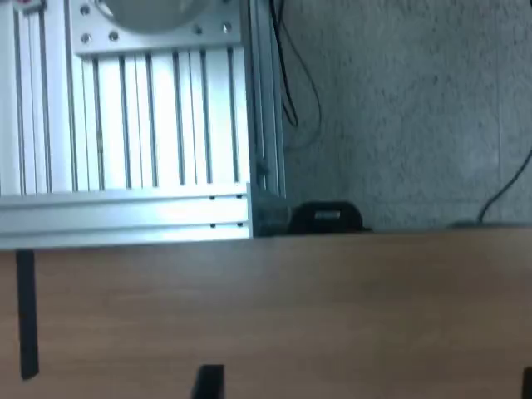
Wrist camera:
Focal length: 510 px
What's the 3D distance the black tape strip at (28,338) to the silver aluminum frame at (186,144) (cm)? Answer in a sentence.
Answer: The vector from the black tape strip at (28,338) to the silver aluminum frame at (186,144) has a length of 31.6 centimeters.
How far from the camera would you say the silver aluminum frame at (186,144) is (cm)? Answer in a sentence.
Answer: The picture puts the silver aluminum frame at (186,144) at a depth of 54.8 centimeters.
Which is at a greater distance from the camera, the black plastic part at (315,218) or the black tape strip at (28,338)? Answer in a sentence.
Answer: Out of the black plastic part at (315,218) and the black tape strip at (28,338), the one further from the camera is the black plastic part.
